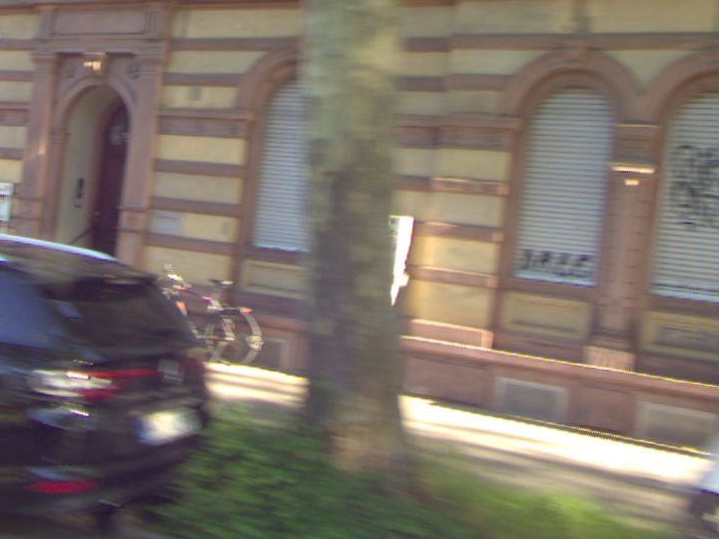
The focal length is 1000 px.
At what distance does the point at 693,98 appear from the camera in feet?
37.7

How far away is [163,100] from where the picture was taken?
13.7m

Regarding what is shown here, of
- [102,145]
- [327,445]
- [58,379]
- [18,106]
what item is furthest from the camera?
[102,145]

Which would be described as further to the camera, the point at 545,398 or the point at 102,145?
the point at 102,145

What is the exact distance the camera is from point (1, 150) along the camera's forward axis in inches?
578

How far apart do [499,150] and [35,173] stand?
685 cm

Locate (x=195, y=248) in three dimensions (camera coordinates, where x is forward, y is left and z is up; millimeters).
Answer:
(13355, 2234, 275)

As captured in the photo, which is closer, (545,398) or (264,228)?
(545,398)

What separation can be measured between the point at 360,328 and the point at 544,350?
6.65m

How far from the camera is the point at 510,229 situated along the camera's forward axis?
39.1 ft

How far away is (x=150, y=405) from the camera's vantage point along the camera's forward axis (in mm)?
4985

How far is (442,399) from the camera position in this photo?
1186 centimetres

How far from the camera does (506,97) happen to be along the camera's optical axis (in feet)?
38.8

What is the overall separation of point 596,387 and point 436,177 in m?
2.86

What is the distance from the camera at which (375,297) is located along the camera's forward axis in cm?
533

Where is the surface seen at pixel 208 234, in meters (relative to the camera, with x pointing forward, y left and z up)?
(13.33, 2.04, 0.46)

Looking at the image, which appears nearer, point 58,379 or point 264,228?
point 58,379

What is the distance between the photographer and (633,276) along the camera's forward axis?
11307mm

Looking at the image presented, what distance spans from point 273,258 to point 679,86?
5.08 m

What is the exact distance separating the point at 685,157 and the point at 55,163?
8470 mm

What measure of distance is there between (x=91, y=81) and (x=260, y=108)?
273cm

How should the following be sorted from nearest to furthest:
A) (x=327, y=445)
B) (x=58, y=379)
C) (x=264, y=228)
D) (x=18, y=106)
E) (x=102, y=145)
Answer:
(x=58, y=379) → (x=327, y=445) → (x=264, y=228) → (x=18, y=106) → (x=102, y=145)

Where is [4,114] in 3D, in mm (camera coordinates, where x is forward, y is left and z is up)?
(14736, 5466, 2329)
